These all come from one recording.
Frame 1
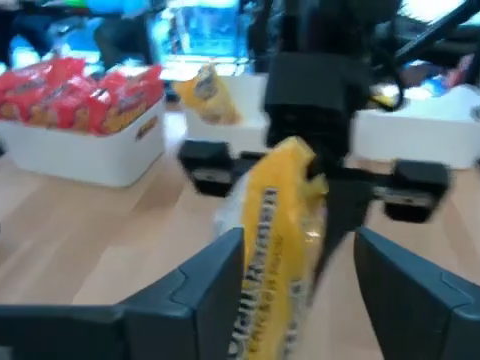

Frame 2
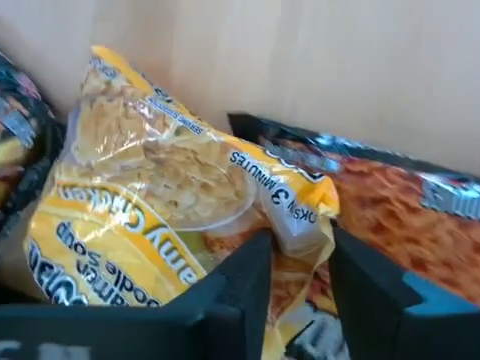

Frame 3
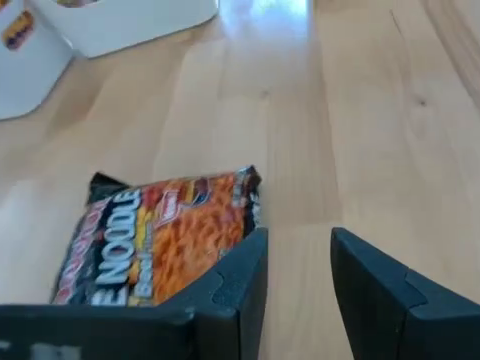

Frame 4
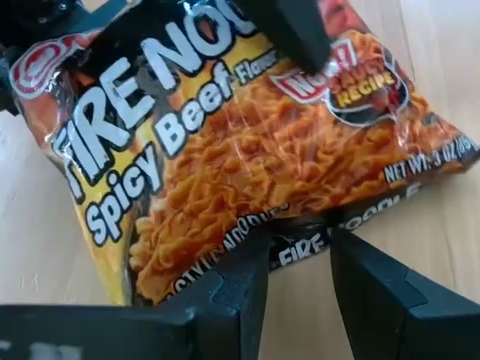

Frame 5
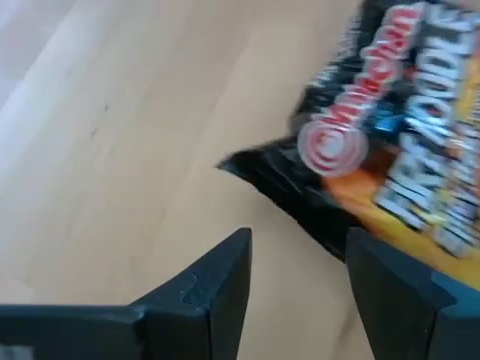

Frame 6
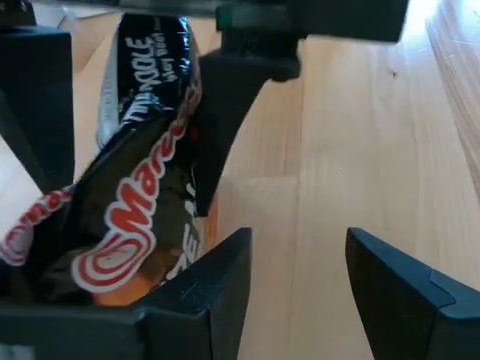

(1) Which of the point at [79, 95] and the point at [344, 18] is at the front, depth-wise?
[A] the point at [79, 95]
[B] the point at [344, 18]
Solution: [B]
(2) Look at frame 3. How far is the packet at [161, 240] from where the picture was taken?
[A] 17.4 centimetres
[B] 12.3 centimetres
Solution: [A]
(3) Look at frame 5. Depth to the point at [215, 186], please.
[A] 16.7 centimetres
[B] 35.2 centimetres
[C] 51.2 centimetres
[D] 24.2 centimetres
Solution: [A]
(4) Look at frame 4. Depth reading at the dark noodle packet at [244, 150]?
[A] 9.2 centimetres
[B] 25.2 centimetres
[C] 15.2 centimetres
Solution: [A]
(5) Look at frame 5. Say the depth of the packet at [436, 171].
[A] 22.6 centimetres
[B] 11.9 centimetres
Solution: [B]
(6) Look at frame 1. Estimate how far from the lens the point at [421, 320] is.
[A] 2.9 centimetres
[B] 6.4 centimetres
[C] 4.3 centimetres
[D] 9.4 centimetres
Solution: [B]
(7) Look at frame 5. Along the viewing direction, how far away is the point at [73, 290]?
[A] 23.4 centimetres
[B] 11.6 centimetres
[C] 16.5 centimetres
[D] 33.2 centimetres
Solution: [C]
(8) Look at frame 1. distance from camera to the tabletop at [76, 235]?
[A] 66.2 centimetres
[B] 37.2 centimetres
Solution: [B]
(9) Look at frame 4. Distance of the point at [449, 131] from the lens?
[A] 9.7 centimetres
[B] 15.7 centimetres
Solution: [A]
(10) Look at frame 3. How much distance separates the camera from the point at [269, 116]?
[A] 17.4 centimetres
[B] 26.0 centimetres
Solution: [B]
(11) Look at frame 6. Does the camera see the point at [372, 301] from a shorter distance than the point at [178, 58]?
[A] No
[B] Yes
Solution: [B]
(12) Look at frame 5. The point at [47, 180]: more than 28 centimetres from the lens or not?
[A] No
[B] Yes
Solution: [A]
